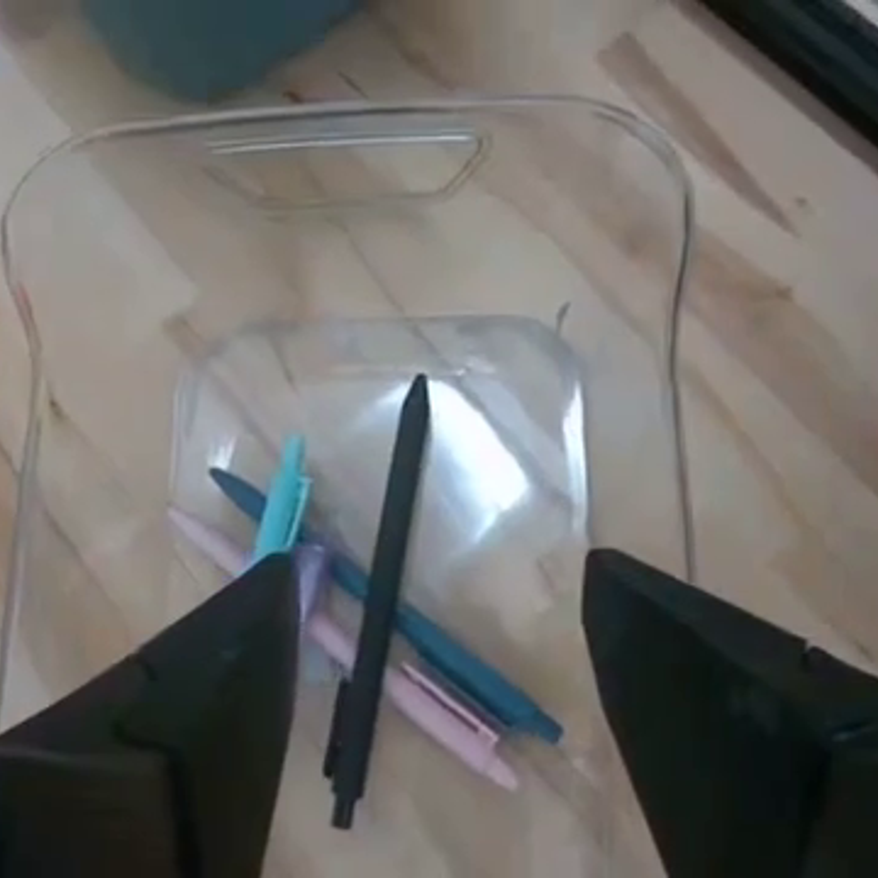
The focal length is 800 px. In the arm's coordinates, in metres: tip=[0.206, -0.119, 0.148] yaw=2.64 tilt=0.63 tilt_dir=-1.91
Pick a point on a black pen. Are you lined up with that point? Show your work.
Black pen: at (376, 586)
Spot straight below the gripper: (453, 624)
Error right in the picture ≈ -0.025 m
Error up in the picture ≈ 0.012 m
Picture right, in the arm's axes = (cos(yaw), sin(yaw)) = (cos(2.64), sin(2.64)) = (-0.877, 0.481)
Picture up, in the arm's axes = (-sin(yaw), cos(yaw)) = (-0.481, -0.877)
Move = error right * picture right + error up * picture up = -0.025 * (-0.877, 0.481) + 0.012 * (-0.481, -0.877) = (0.016, -0.023) m
New position = tip + move = (0.206, -0.119) + (0.016, -0.023) = (0.222, -0.142) m
Distance to move = sqrt(0.016^2 + (-0.023)^2) = 0.028 m
Lined up (within 0.02 m)? 0.028 >= 0.02, so no
